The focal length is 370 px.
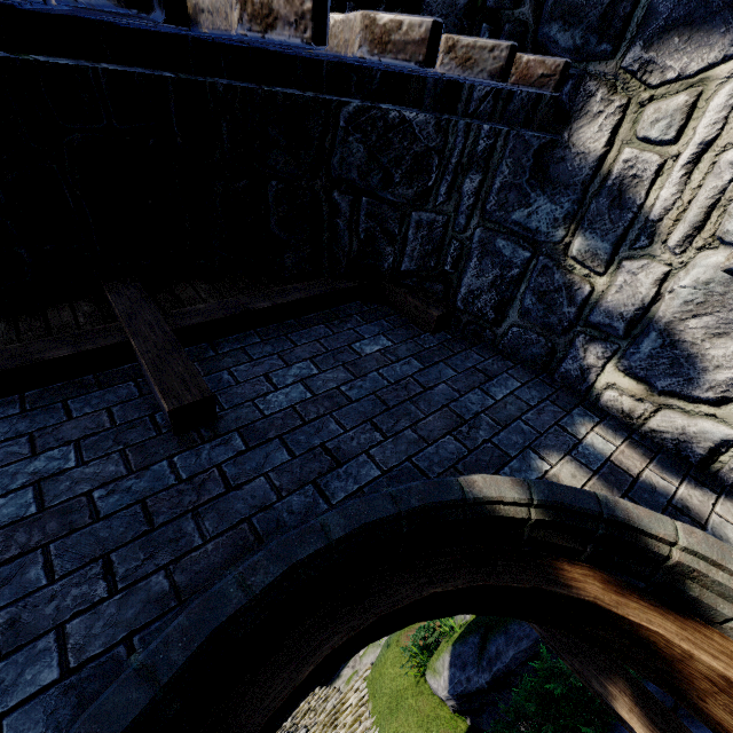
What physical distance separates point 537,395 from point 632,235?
122 cm

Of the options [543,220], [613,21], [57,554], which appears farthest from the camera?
[543,220]

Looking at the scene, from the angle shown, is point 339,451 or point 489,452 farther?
point 489,452

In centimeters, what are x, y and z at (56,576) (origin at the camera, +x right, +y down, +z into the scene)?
(-126, 85, 149)

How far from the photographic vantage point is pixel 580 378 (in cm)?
285

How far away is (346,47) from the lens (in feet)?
5.13

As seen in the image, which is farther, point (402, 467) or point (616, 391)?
point (616, 391)

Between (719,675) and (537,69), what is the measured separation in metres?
2.99

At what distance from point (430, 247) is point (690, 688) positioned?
10.1 feet

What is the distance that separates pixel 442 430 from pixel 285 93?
2.58 meters

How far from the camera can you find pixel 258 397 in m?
2.41

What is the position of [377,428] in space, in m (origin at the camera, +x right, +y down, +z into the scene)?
(0.07, 0.40, 2.33)

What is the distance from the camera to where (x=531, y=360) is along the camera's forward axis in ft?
10.2

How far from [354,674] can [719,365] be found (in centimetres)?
2101

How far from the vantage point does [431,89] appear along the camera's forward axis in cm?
290

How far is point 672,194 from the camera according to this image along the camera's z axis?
6.89 ft

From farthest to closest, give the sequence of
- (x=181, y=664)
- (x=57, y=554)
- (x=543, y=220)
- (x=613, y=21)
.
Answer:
(x=543, y=220) > (x=613, y=21) > (x=57, y=554) > (x=181, y=664)

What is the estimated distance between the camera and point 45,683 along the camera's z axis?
124cm

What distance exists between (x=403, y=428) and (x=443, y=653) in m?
10.7

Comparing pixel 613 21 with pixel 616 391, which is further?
pixel 616 391

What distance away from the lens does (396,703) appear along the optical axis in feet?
37.1

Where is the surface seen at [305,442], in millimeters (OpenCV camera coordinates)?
(-363, 452, 2174)

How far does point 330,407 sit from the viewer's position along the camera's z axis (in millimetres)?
2428
